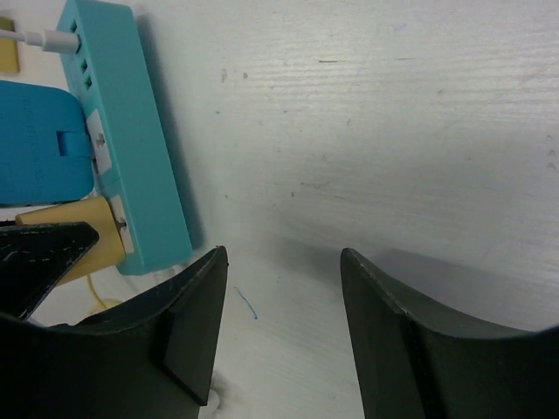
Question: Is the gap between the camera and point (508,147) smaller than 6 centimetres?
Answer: No

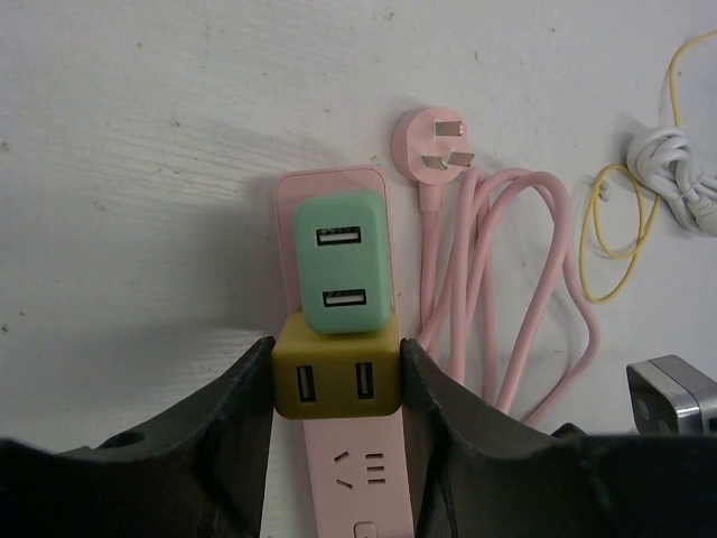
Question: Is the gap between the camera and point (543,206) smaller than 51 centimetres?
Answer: Yes

